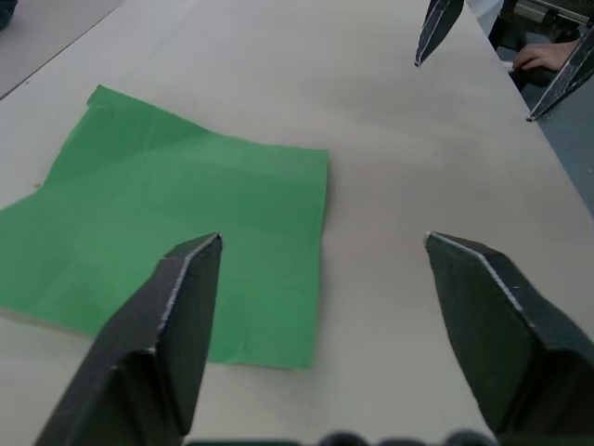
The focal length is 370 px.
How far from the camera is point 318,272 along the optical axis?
0.19m

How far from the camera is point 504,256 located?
0.240 feet

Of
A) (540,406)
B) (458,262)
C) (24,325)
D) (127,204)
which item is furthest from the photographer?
(127,204)

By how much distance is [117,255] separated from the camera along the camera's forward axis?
0.601 ft

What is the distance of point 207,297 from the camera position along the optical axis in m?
0.08

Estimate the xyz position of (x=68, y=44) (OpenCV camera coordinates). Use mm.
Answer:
(-209, -162, 328)

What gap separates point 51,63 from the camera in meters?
0.30

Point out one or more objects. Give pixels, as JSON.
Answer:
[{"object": "sheet", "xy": [167, 232]}]

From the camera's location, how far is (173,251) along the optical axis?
8.1 centimetres

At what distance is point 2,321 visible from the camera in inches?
6.06

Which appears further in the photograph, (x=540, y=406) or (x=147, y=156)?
(x=147, y=156)

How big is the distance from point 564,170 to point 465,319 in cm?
27.8

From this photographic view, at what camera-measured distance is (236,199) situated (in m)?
0.22

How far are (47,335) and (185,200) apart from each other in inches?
3.76

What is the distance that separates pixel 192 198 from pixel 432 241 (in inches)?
6.11

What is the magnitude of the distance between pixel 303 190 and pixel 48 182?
0.496 feet

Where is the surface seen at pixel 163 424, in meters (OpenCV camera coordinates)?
(-0.023, 0.034, 0.062)

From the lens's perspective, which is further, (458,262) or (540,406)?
(458,262)
